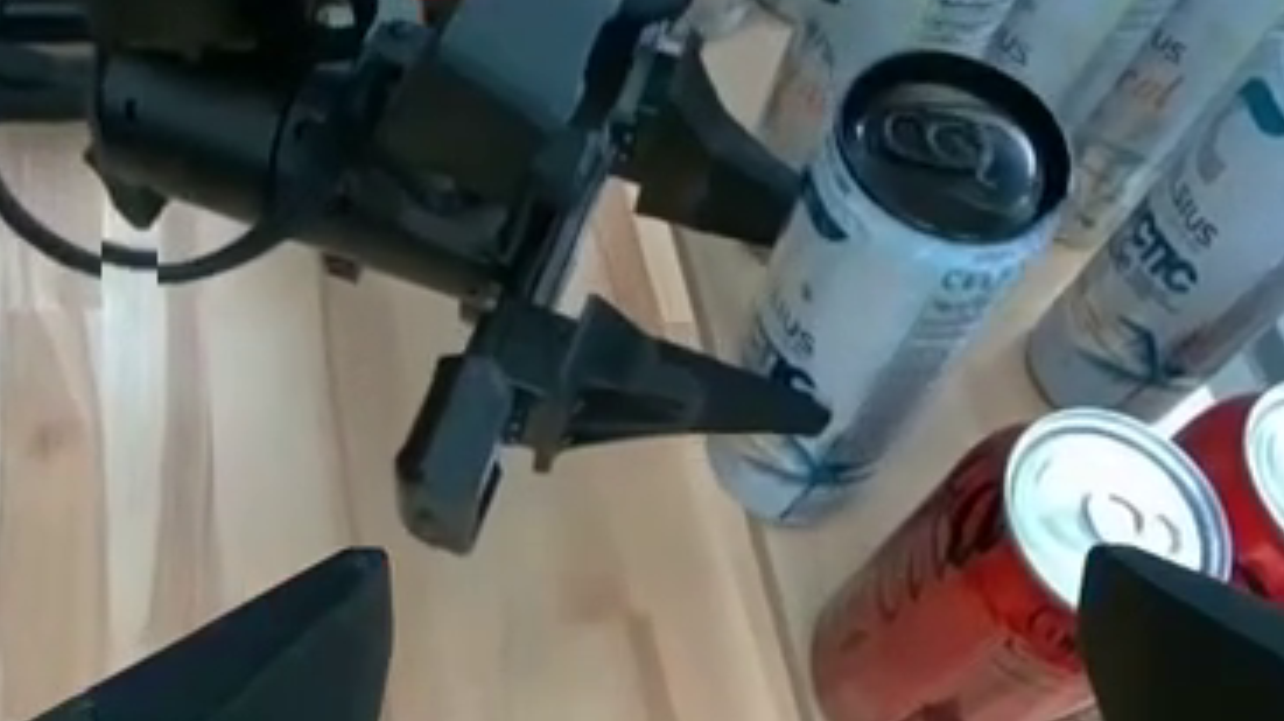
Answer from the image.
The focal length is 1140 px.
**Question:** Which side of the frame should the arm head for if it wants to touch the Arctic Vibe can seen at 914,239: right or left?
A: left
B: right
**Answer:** B

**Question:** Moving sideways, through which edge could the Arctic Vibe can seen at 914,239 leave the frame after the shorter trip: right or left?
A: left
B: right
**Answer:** B

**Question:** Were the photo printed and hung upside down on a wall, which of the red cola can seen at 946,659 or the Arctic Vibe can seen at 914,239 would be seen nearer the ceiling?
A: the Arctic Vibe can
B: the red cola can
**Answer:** B

